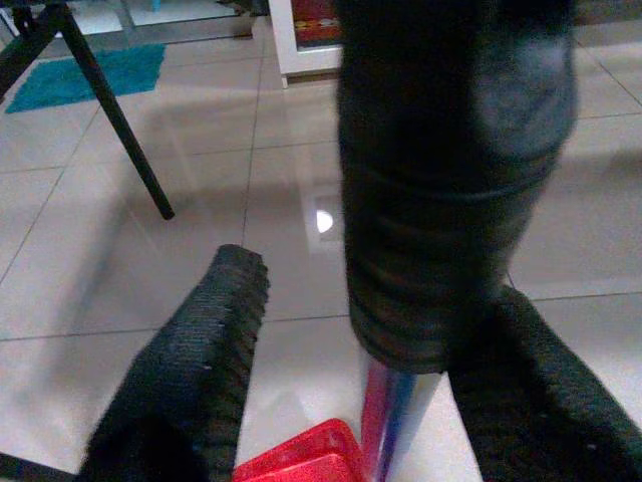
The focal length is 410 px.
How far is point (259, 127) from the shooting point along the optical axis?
1.141 meters

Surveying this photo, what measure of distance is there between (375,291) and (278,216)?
0.884m

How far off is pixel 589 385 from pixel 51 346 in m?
0.968

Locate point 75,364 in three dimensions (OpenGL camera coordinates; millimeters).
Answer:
(-478, -250, -779)

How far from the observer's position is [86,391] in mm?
744

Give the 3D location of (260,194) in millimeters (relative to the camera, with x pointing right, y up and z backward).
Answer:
(-148, 102, -989)

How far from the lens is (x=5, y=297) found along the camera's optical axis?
888 millimetres

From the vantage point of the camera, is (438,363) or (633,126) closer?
(438,363)

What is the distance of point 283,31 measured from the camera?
1.113m

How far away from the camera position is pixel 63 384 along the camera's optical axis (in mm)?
756

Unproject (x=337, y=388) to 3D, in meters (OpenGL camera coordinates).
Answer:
(0.029, -0.264, -0.696)

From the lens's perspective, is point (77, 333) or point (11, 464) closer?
point (11, 464)

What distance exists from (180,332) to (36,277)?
3.463 ft

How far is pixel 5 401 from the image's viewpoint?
2.445 feet

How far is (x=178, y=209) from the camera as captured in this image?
3.251 ft

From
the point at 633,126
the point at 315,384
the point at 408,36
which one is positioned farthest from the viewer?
the point at 633,126

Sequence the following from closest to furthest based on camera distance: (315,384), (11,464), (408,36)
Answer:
(408,36)
(11,464)
(315,384)

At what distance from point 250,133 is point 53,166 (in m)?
0.578

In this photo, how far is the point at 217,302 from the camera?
7.1 centimetres

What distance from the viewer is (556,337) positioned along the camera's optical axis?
68mm

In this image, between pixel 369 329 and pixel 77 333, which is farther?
pixel 77 333

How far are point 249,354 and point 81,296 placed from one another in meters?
0.953

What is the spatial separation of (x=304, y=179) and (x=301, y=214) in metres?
0.111
